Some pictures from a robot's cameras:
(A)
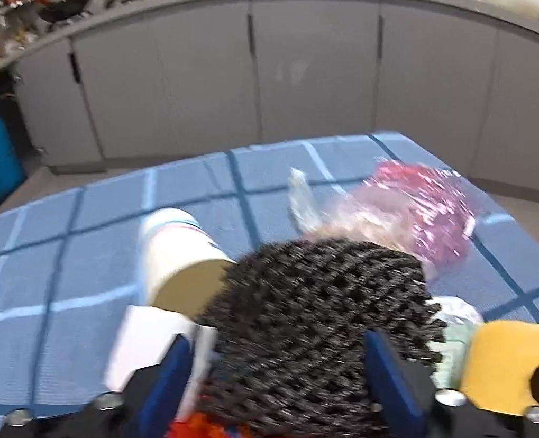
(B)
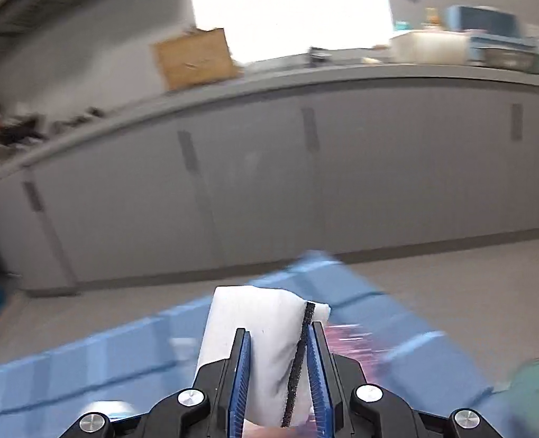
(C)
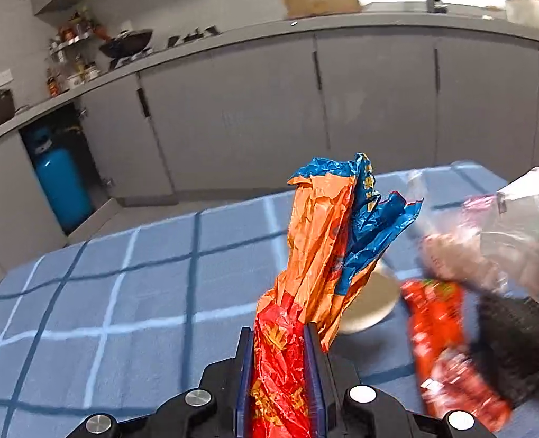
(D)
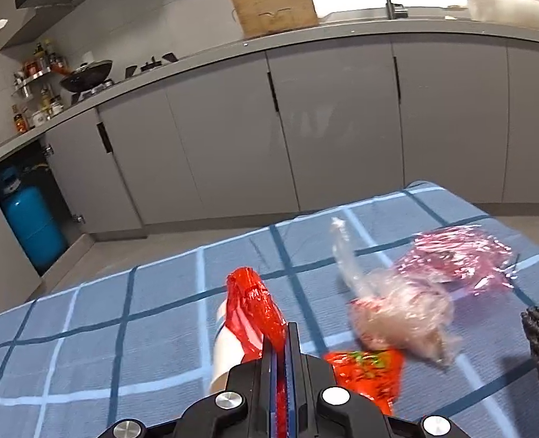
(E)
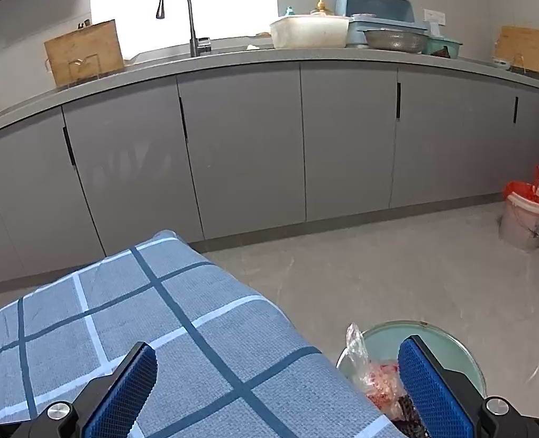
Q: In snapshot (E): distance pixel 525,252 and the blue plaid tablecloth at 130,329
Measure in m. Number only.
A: 1.581
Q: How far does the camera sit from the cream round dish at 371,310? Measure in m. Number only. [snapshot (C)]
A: 0.262
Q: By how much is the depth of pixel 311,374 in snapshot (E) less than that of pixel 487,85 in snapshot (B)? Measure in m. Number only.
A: 0.655
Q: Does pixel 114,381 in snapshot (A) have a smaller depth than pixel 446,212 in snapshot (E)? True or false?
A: true
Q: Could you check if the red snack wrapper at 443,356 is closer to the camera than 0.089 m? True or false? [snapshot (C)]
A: false
